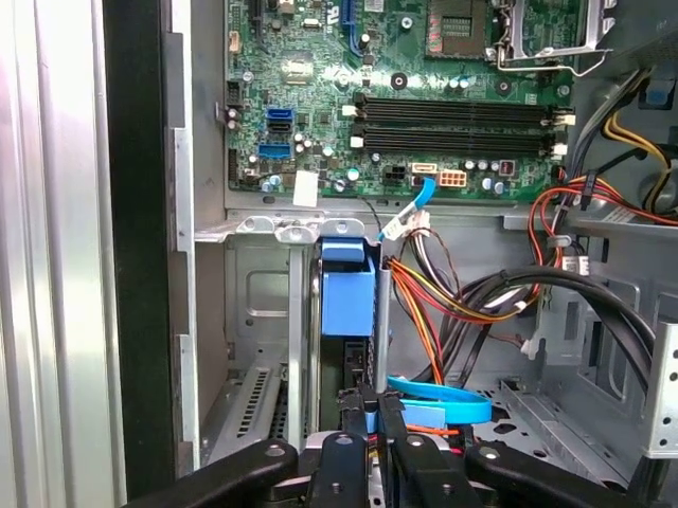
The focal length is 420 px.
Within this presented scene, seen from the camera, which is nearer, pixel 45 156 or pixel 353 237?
pixel 353 237

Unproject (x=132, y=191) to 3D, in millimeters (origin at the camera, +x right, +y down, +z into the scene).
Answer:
(-71, -24, 144)

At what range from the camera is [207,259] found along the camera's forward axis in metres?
0.27

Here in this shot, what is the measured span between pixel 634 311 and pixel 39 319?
1.323 feet

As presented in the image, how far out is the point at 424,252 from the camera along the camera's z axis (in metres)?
0.30

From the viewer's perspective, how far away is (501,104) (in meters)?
0.29

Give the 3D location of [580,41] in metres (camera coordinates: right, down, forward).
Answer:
(0.163, -0.147, 0.281)

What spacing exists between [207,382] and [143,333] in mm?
110

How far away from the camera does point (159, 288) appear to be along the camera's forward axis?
150mm

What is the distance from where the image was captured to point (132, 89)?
139 mm

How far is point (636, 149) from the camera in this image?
0.31 metres

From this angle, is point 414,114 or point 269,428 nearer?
point 269,428

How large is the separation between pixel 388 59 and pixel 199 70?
0.429 feet

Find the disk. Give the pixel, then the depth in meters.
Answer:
(348, 291), 0.169 meters

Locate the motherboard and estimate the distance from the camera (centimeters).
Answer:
(424, 105), 29.2 centimeters

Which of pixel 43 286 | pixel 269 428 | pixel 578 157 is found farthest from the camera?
pixel 43 286

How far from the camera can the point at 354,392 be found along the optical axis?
0.525 feet

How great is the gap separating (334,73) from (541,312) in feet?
0.70

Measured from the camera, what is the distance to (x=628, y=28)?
254mm

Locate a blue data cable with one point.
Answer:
(441, 401)
